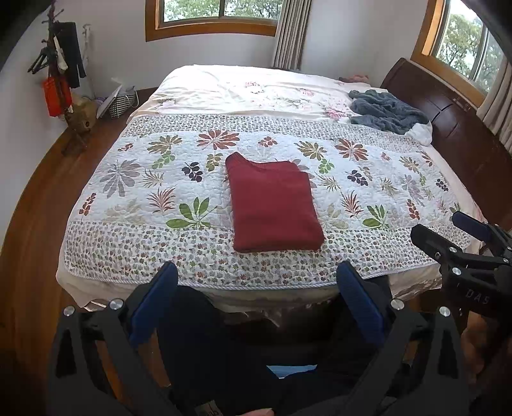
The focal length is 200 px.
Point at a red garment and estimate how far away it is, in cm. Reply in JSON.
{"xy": [274, 204], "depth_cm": 50.9}
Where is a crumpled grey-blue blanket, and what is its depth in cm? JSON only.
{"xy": [386, 112], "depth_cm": 101.0}
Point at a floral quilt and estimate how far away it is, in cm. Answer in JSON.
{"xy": [134, 191], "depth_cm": 51.3}
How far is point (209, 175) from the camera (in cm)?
58.8
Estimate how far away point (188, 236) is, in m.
0.46
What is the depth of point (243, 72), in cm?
127.2
